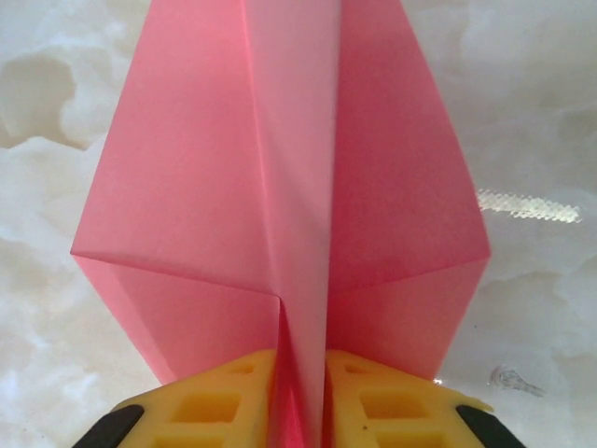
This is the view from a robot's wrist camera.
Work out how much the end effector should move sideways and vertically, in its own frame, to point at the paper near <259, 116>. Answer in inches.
Move 0.4 inches left and 2.3 inches up.

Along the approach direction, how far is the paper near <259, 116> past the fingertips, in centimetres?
I'd say 2.7 centimetres.

